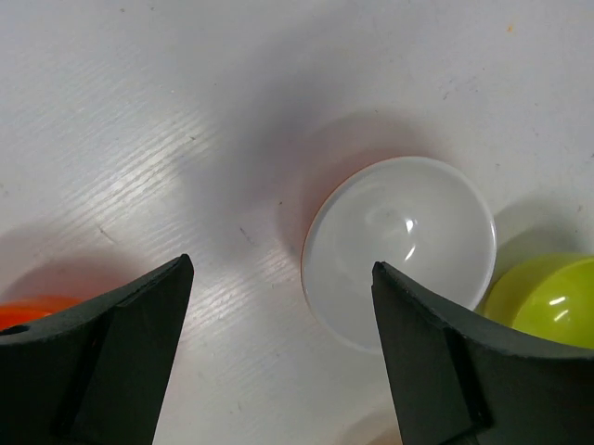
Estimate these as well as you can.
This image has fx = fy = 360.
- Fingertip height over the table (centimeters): 9
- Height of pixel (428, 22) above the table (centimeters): 0
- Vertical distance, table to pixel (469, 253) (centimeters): 4
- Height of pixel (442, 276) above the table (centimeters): 3
